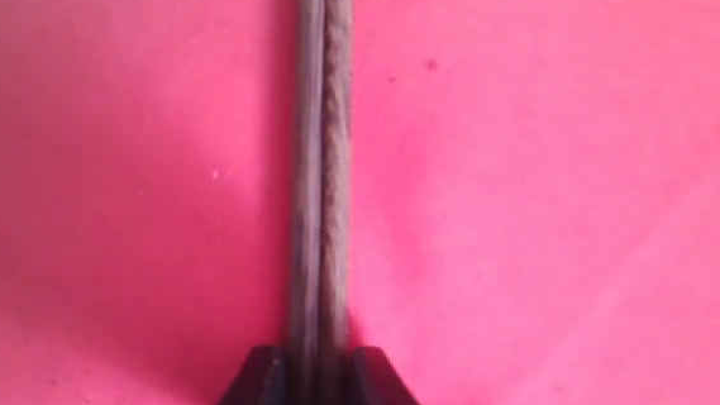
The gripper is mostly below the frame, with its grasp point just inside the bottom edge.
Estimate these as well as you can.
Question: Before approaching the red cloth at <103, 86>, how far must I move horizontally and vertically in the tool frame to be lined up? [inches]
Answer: The gripper should go 1.5 in left and 2.1 in up.

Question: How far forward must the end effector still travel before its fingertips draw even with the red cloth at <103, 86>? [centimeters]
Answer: Close to 1.7 cm.

